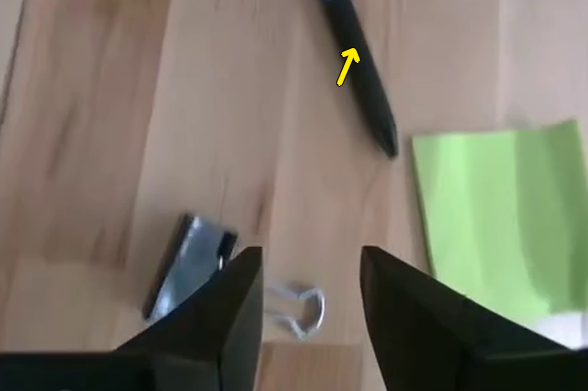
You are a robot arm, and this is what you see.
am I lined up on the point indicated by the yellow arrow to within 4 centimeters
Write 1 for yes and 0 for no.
0
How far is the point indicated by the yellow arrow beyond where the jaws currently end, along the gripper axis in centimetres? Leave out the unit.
6.2
